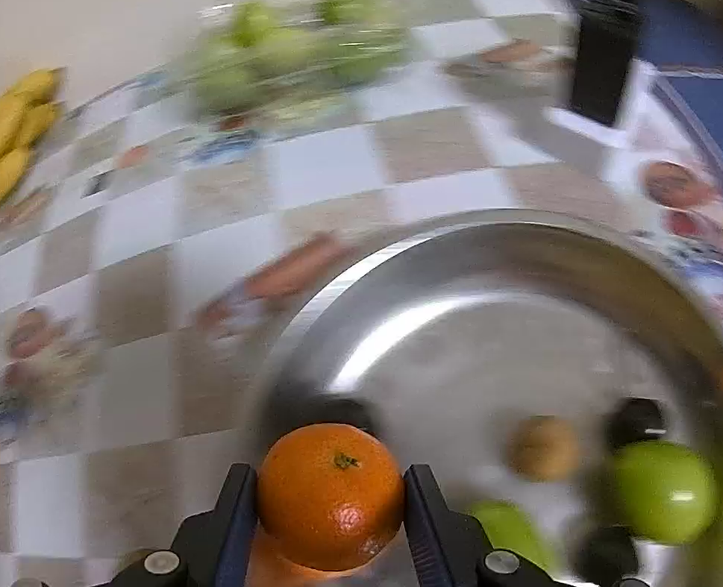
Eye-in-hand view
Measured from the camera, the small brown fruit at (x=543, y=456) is 158 millimetres away.
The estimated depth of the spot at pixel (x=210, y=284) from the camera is 248 millimetres.
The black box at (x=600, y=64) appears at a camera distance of 193 millimetres.
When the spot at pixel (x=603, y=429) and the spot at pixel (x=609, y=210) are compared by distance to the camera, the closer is the spot at pixel (x=603, y=429).
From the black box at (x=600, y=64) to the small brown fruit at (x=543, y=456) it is 193 millimetres.
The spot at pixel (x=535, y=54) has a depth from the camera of 308 millimetres.
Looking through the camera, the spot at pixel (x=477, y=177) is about 256 millimetres away.
